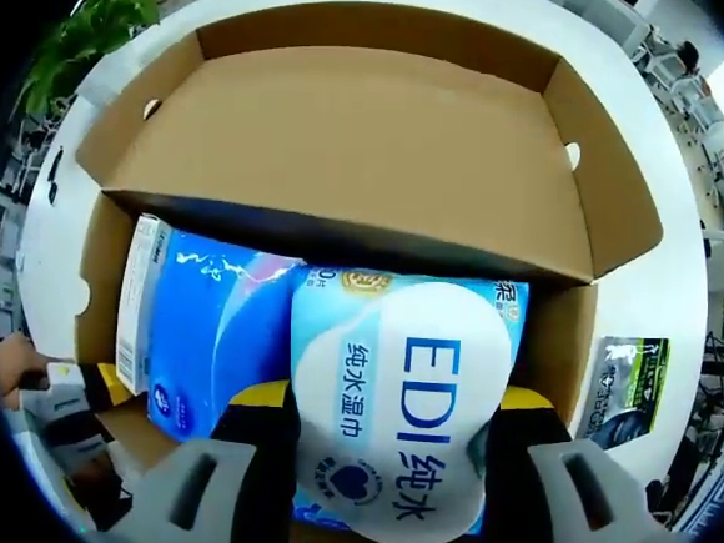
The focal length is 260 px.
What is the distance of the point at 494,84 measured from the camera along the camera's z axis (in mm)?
128

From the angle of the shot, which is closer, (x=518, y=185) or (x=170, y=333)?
(x=518, y=185)

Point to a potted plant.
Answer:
[99,25]

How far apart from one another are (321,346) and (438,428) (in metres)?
0.05

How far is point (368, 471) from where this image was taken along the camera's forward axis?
7.4 cm

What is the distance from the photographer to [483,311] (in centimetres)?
7.3

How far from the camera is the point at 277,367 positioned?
0.12 m

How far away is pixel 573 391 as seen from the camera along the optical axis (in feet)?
0.23

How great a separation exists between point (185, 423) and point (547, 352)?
19.7 centimetres

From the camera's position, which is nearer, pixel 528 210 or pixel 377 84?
pixel 528 210

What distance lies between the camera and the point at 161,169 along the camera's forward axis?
0.348ft

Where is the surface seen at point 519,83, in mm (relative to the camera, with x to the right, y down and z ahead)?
(111, -136, 128)

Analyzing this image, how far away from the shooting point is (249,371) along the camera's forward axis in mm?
114

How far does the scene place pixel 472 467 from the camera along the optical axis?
0.07 meters

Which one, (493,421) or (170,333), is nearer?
(493,421)

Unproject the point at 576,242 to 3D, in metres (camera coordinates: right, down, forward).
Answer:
(0.090, -0.012, 0.084)

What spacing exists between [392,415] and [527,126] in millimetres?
156

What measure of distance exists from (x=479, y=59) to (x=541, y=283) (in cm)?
15.6
